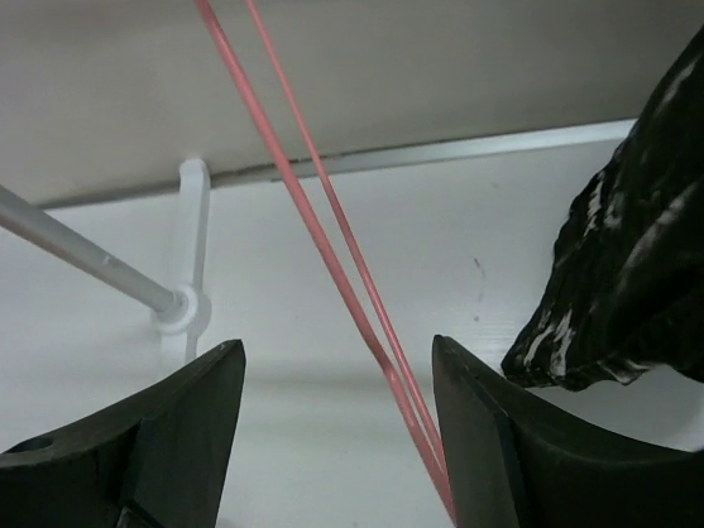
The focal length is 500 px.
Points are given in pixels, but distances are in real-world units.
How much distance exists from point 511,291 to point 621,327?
0.726 ft

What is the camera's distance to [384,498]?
0.41 meters

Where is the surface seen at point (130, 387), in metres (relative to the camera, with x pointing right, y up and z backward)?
(-0.235, -0.131, -0.524)

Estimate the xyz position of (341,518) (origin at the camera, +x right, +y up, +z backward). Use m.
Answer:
(-0.009, -0.215, -0.411)

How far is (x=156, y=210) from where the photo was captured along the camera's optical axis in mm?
615

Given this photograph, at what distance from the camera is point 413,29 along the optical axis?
0.42 m

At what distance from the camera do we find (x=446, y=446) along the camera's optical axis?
0.412 ft

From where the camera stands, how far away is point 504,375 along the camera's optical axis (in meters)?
0.41

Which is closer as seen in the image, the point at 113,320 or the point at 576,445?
the point at 576,445

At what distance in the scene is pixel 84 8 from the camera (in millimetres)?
417

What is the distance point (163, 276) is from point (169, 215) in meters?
0.08

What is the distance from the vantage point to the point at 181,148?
570 millimetres

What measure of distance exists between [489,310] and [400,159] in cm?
19.6

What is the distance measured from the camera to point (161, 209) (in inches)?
24.12

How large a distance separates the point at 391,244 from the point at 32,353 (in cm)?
44.4

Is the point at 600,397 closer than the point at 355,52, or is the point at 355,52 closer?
the point at 600,397

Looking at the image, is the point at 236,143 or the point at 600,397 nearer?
the point at 600,397
